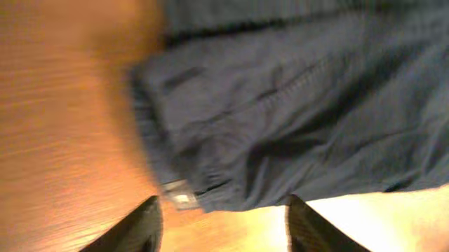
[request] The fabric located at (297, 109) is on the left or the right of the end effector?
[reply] right
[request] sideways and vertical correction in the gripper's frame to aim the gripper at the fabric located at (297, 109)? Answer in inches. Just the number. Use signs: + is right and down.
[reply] [3.6, 1.4]
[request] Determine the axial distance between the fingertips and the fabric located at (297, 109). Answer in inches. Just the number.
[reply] 7.7
